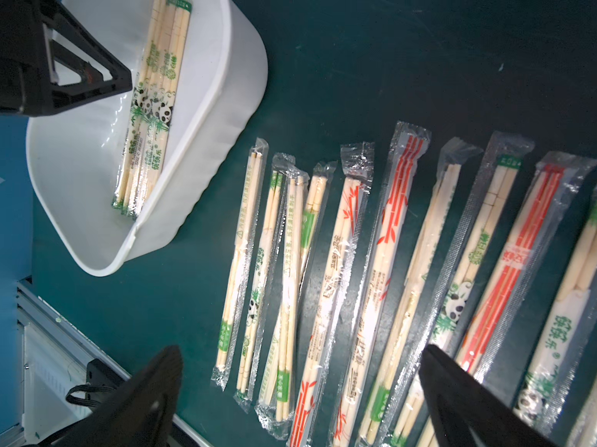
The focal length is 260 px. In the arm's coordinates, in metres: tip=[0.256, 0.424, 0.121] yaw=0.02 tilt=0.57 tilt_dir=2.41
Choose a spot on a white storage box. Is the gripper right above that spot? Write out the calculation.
White storage box: pixel (76, 140)
Where the gripper would land: (357, 282)
Error right in the picture ≈ -0.275 m
Error up in the picture ≈ 0.110 m
Picture right, in the arm's axes = (cos(yaw), sin(yaw)) = (cos(0.02), sin(0.02)) = (1.000, 0.020)
Picture up, in the arm's axes = (-sin(yaw), cos(yaw)) = (-0.020, 1.000)
Move = error right · picture right + error up · picture up = -0.275 · (1.000, 0.020) + 0.110 · (-0.020, 1.000) = (-0.277, 0.104) m
Goal = tip + move = (0.256, 0.424) + (-0.277, 0.104) = (-0.021, 0.528) m
Distance to move = √((-0.277)² + 0.104²) = 0.296 m
Lined up (within 0.02 m)? 0.296 ≥ 0.02, so no
